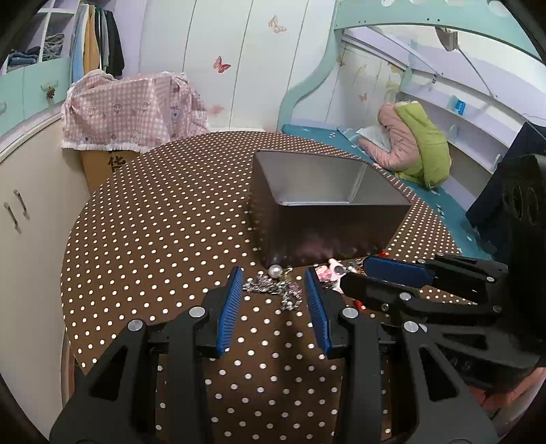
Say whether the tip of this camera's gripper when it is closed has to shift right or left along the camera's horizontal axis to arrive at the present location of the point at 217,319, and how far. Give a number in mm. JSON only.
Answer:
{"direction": "left", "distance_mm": 22}

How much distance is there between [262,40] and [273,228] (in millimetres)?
1583

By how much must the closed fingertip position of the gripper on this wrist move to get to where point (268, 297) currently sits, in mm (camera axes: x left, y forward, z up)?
(4, 24, -26)

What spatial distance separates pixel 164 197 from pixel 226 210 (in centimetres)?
8.1

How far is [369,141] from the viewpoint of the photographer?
1.358 metres

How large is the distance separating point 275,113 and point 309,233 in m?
1.592

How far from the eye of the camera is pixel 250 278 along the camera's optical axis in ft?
0.546

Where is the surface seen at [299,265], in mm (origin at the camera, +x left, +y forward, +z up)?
(-23, 183, -41)

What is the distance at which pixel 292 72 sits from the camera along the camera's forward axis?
1.296 m

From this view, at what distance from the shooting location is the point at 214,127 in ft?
4.772

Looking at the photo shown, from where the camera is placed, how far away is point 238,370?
0.107 m

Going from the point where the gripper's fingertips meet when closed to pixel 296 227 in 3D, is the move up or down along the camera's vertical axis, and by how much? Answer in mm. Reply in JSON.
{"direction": "up", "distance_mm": 29}

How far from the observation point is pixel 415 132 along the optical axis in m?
1.044

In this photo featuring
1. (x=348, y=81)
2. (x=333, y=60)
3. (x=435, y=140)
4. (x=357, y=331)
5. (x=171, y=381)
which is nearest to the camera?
(x=171, y=381)

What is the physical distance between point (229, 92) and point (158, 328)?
1.598 metres

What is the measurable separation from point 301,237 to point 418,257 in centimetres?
17.6

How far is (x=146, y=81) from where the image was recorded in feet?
1.884

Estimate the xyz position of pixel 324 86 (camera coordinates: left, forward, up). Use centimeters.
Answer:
(-41.1, 140.4, 107.3)

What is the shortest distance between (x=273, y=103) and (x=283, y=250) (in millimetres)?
1581

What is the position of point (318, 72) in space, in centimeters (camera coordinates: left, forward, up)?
(-35.1, 131.0, 114.0)

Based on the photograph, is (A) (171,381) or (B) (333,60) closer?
(A) (171,381)

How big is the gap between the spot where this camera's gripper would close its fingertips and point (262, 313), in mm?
37

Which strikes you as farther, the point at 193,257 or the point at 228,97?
the point at 228,97

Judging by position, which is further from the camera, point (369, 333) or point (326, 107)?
point (326, 107)

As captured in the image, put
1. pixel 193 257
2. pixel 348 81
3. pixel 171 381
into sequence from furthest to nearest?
pixel 348 81
pixel 193 257
pixel 171 381

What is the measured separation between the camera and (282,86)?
4.462 ft

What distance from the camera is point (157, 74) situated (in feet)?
2.405
